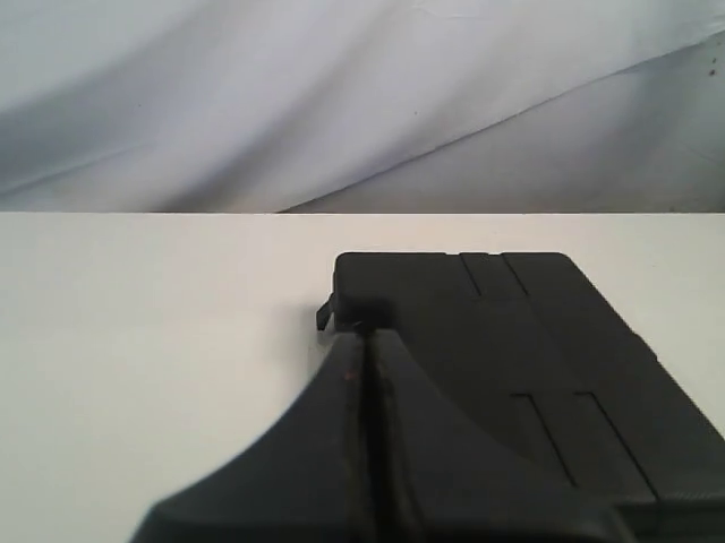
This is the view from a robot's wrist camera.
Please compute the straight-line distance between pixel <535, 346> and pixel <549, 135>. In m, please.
0.666 meters
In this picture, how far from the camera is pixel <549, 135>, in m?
0.953 meters
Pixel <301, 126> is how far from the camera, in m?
0.905 meters
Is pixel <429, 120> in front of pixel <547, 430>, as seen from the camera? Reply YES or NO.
NO
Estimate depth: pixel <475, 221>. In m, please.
0.688 meters
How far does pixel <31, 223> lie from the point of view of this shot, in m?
0.655 meters
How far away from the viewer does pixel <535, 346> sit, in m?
0.373 meters
